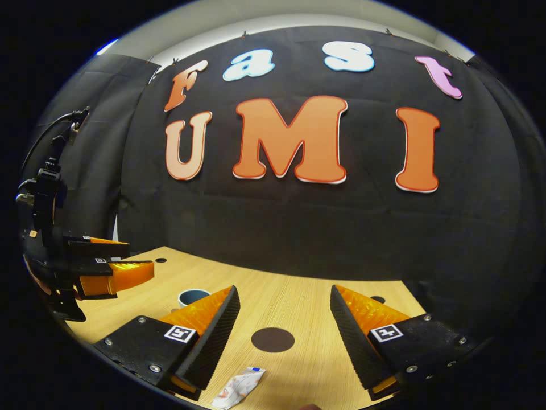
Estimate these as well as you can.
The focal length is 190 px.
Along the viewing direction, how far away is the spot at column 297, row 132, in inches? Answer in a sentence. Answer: The distance from the camera to the spot at column 297, row 132 is 20.8 in.
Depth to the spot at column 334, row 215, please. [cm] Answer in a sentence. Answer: Along the camera's viewing axis, the spot at column 334, row 215 is 54.6 cm out.
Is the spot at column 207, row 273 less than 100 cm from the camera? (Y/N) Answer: Y
